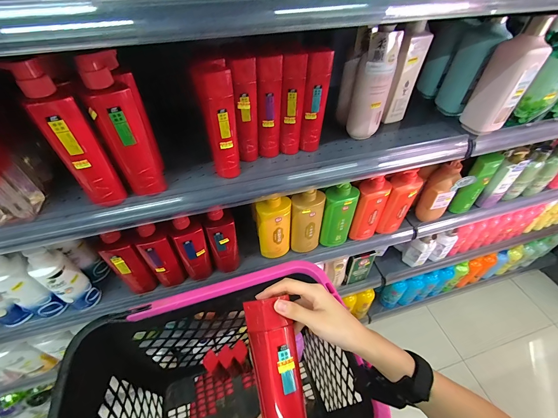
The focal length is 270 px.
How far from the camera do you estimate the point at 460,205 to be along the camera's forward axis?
34.44 inches

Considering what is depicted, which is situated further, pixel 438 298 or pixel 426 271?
pixel 438 298

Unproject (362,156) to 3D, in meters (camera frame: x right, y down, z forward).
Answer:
(0.189, -0.118, 0.606)

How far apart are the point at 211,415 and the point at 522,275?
182.4 centimetres

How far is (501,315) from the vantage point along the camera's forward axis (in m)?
1.68

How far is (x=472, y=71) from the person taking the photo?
1.977 feet

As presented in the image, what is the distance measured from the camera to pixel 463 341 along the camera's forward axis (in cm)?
191.3

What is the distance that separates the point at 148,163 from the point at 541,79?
31.51 inches

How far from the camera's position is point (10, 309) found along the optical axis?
24.42 inches

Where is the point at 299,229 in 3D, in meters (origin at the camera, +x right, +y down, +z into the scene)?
(0.056, 0.055, 0.722)

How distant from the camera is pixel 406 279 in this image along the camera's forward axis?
1.20 meters

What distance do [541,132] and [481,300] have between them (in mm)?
1457

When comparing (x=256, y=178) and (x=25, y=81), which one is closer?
(x=25, y=81)

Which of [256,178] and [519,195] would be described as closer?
[256,178]

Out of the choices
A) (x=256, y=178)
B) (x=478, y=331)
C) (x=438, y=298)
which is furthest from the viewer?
(x=478, y=331)

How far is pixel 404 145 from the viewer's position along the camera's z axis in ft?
2.01

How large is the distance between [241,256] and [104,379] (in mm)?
413

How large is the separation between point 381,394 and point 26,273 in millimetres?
705

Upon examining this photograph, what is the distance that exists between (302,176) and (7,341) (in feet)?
2.86

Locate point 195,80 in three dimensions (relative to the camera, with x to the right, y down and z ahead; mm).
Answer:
(-129, -199, 415)

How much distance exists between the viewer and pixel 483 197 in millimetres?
875

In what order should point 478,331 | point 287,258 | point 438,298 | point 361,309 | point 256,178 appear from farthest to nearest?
1. point 478,331
2. point 438,298
3. point 361,309
4. point 287,258
5. point 256,178

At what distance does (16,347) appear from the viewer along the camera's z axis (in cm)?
75.1
